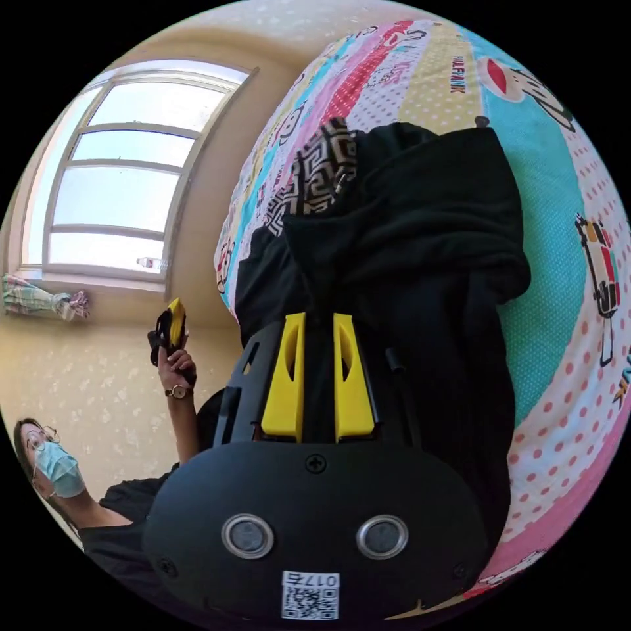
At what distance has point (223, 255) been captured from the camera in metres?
0.641

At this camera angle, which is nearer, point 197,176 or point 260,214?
point 260,214

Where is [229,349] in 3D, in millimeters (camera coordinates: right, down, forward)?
(-656, 219, 1346)

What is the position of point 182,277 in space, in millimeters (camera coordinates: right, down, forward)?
(-929, -309, 1091)

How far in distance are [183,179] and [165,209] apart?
25.7 centimetres

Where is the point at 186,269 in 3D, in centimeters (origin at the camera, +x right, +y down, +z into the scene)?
(-88.5, -36.0, 108.2)

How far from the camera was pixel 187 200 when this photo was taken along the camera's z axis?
84.6cm

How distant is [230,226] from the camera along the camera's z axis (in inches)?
25.08

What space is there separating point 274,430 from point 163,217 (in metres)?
1.600

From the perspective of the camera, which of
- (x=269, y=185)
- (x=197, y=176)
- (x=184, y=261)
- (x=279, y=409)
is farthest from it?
(x=184, y=261)

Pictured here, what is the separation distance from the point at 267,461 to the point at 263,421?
0.018 metres

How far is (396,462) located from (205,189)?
4.555 ft

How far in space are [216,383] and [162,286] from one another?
843mm

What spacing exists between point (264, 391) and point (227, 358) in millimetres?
1349

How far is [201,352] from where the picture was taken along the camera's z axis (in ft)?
3.830

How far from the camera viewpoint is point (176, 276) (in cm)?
106.3

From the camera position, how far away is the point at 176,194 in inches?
34.27

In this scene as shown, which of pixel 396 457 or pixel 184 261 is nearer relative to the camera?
pixel 396 457

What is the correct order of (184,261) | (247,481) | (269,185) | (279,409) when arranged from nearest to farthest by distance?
(247,481), (279,409), (269,185), (184,261)

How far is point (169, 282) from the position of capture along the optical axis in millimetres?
1055

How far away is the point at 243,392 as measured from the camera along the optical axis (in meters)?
0.072

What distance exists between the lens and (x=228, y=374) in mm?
1134

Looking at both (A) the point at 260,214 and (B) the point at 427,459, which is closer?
(B) the point at 427,459
